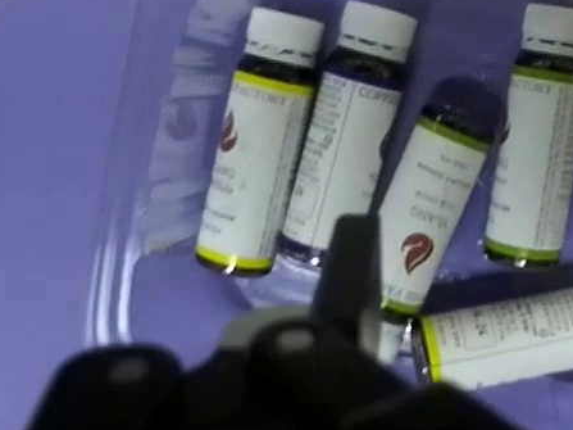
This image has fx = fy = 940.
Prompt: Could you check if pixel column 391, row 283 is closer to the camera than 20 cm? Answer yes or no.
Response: no

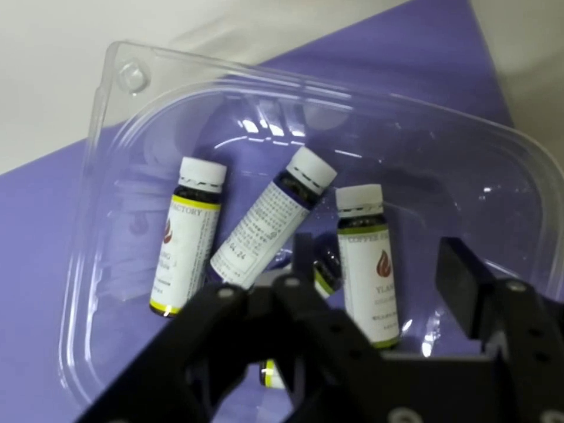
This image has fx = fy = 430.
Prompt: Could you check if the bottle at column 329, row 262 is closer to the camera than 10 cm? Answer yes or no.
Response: no

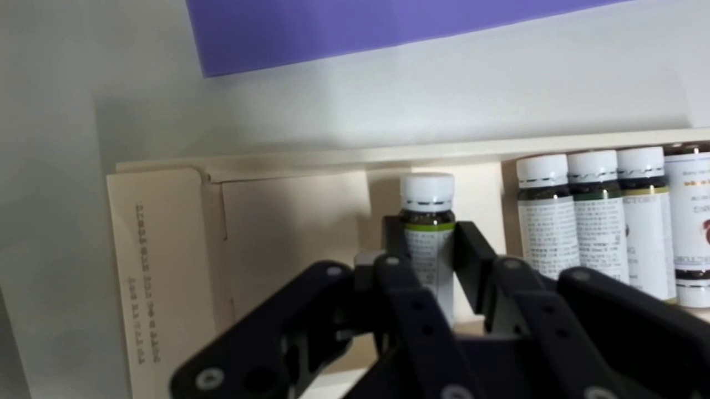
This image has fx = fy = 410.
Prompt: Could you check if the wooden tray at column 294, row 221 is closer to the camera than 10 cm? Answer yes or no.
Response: no

